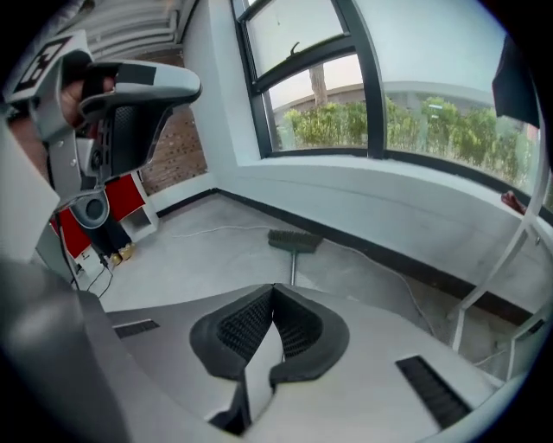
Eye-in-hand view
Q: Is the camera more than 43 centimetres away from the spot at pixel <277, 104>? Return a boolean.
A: True
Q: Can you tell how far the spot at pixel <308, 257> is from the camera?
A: 59.8 centimetres.
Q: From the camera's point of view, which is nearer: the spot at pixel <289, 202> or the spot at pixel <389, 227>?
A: The spot at pixel <389, 227>.
